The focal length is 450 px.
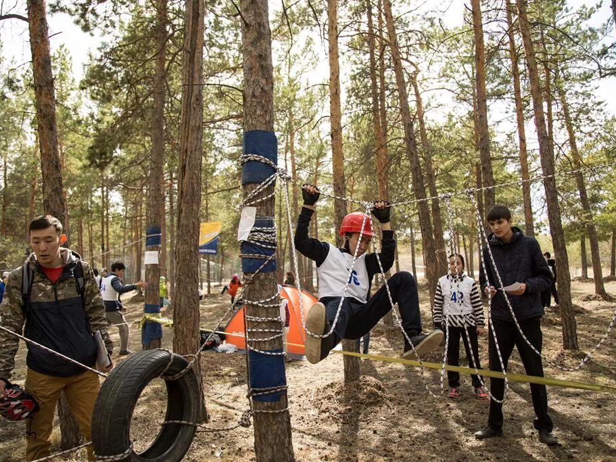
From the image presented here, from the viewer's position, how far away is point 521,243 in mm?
4275

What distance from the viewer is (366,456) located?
4441 millimetres

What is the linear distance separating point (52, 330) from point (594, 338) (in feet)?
31.5

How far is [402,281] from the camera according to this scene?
382 cm

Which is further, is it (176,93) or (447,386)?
(176,93)

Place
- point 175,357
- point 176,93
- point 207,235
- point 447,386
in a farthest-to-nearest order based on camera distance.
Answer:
point 207,235 > point 176,93 > point 447,386 > point 175,357

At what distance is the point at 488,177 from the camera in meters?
8.91

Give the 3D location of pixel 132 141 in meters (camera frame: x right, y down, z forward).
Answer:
(-4.44, -2.26, 11.30)

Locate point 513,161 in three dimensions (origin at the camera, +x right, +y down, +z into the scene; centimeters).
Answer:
(662, -224, 1465)

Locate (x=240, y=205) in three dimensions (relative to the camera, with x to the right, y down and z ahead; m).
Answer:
(-0.49, -0.18, 3.22)

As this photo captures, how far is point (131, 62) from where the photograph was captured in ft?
31.1

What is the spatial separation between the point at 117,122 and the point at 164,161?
4.78 meters

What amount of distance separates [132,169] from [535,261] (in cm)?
1702

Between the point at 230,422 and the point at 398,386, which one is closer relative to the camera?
the point at 230,422

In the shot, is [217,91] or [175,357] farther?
[217,91]

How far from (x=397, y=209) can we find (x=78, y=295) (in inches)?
689

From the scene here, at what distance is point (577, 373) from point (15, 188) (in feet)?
82.7

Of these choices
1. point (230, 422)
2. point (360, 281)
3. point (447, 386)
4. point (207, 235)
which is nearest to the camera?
point (360, 281)

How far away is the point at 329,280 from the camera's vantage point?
393 centimetres

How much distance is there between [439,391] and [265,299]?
4.36 meters

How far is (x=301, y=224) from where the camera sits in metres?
3.67

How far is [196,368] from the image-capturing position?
5.01m

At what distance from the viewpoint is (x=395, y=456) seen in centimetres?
440
